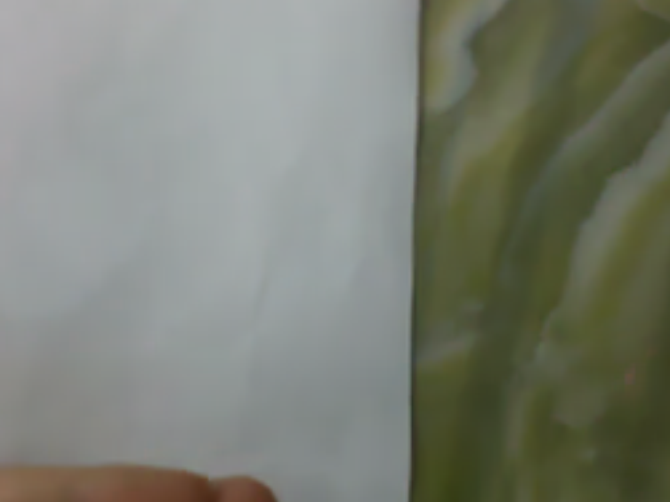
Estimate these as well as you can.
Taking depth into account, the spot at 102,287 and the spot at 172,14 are 6.3 cm apart.
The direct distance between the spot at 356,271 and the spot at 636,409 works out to 7.1 cm.
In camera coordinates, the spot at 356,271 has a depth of 27.3 cm.
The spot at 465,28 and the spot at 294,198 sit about 5.5 cm from each other.
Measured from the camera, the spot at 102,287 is 27.2 cm away.
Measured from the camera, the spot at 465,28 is 27.2 cm away.
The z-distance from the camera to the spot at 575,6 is 27.2 cm.
